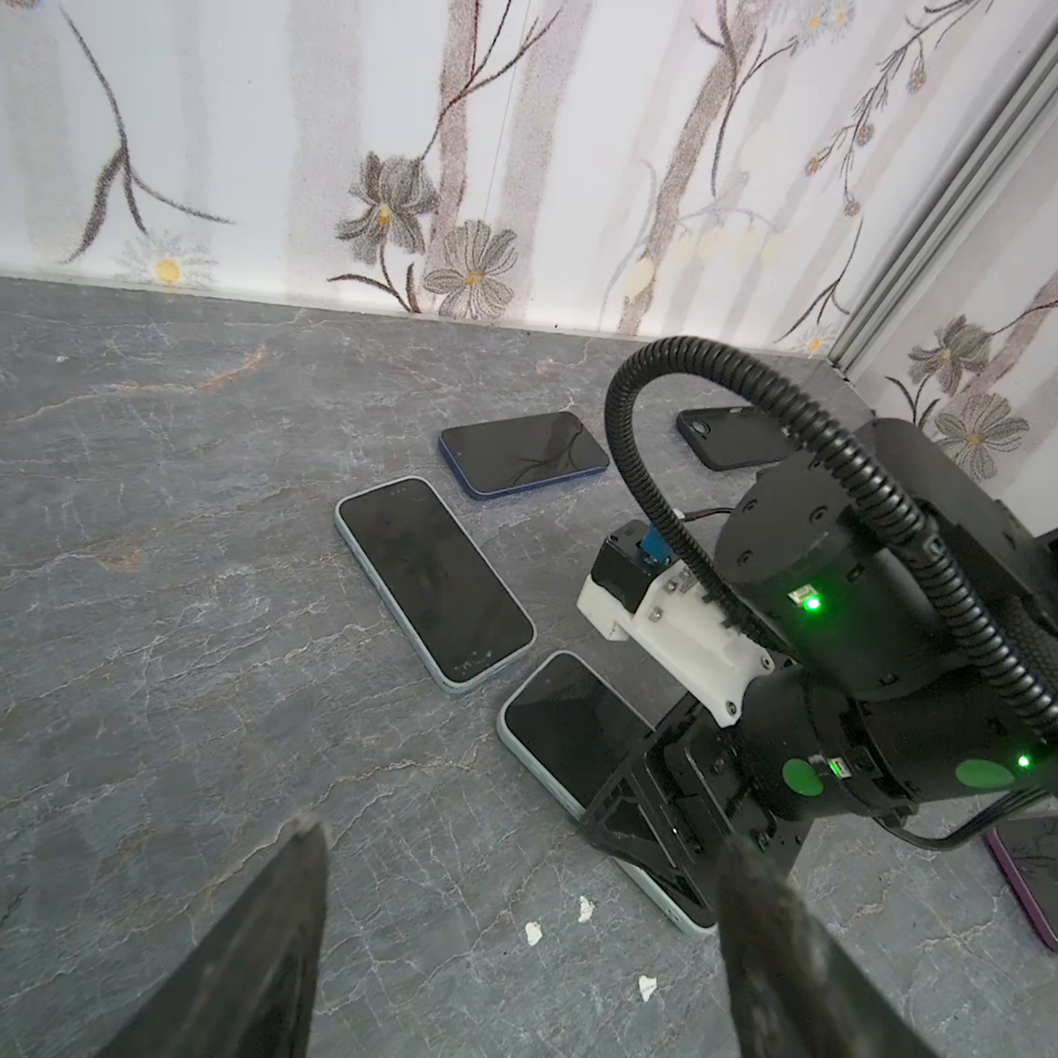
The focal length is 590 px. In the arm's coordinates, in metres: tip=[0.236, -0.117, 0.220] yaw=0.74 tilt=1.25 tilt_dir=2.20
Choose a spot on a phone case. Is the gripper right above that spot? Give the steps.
Phone case: pixel (353, 545)
Going straight down, the gripper lands at: (360, 1031)
Gap right in the image ≈ -0.044 m
Gap up in the image ≈ 0.230 m
Image right, in the arm's axes = (cos(yaw), sin(yaw)) = (cos(0.74), sin(0.74)) = (0.738, 0.674)
Image up, in the arm's axes = (-sin(yaw), cos(yaw)) = (-0.674, 0.738)
Move = gap right × image right + gap up × image up = -0.044 × (0.738, 0.674) + 0.230 × (-0.674, 0.738) = (-0.187, 0.140) m
Goal = tip + move = (0.236, -0.117) + (-0.187, 0.140) = (0.049, 0.023) m
Distance to move = √((-0.187)² + 0.140²) = 0.234 m
Lined up (within 0.02 m)? 0.234 ≥ 0.02, so no
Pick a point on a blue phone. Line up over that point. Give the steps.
Blue phone: pixel (506, 457)
Going straight down, the gripper lands at: (360, 1031)
Gap right in the image ≈ 0.057 m
Gap up in the image ≈ 0.347 m
Image right, in the arm's axes = (cos(yaw), sin(yaw)) = (cos(0.74), sin(0.74)) = (0.738, 0.674)
Image up, in the arm's axes = (-sin(yaw), cos(yaw)) = (-0.674, 0.738)
Move = gap right × image right + gap up × image up = 0.057 × (0.738, 0.674) + 0.347 × (-0.674, 0.738) = (-0.192, 0.295) m
Goal = tip + move = (0.236, -0.117) + (-0.192, 0.295) = (0.044, 0.178) m
Distance to move = √((-0.192)² + 0.295²) = 0.352 m
Lined up to begin with (within 0.02 m)? 0.352 ≥ 0.02, so no
